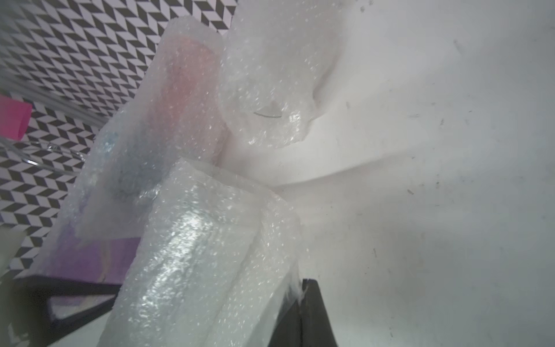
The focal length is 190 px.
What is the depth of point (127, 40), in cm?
46.1
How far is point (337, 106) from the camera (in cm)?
19.5
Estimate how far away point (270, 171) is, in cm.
21.5
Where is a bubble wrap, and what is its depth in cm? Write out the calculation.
Position in the image: (282, 38)
Edge pixels: (222, 64), (323, 75)
Apparent size = √((323 - 222)² + (75 - 64)²) = 102 px
Physical size ≈ 10.1 cm
Depth = focal length · physical size / apparent size = 190 · 10.1 / 102 = 18.8 cm
